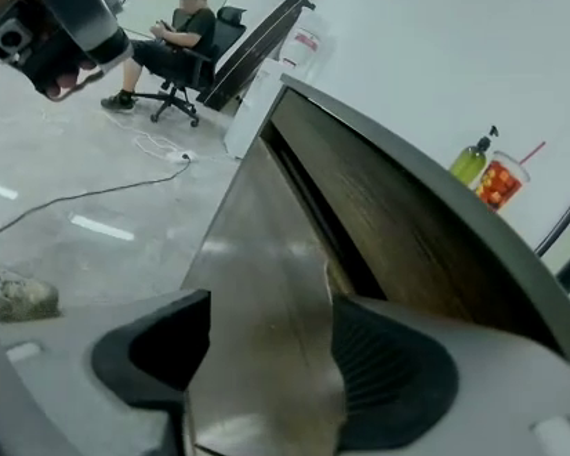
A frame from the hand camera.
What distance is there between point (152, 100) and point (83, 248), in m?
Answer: approximately 1.765 m
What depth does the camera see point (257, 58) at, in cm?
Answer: approximately 194.3 cm
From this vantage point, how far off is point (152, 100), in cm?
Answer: approximately 156.3 cm
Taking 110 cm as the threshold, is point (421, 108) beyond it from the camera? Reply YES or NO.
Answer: NO
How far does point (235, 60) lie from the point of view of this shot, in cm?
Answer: approximately 191.6 cm
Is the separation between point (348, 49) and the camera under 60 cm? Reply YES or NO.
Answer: NO
